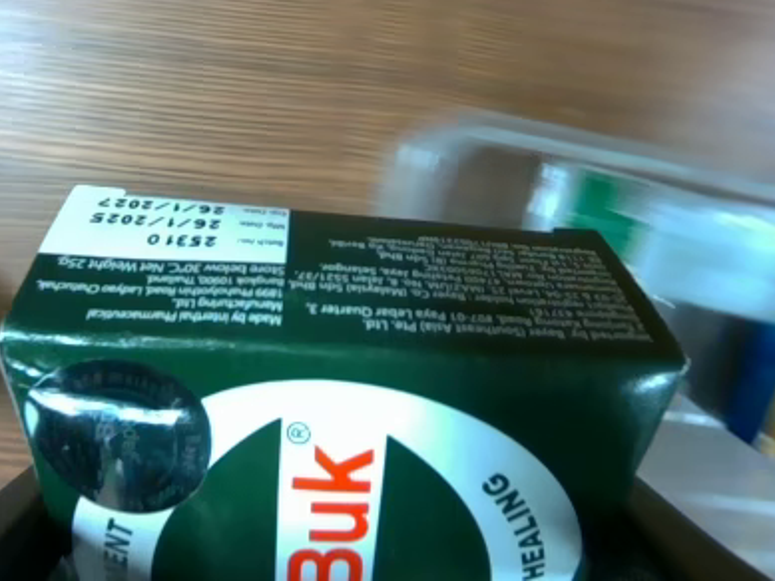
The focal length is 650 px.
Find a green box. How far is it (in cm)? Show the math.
Location: (337, 398)
Edges: (5, 375), (652, 433)
Size in pixels = sqrt((652 - 5)^2 + (433 - 375)^2) = 650 px
Physical size: about 6.2 cm
Depth = focal length * physical size / size in pixels = 650 * 6.2 / 650 = 6.2 cm
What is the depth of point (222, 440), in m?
0.061
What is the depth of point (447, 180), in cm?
28.5
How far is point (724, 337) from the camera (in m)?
0.303
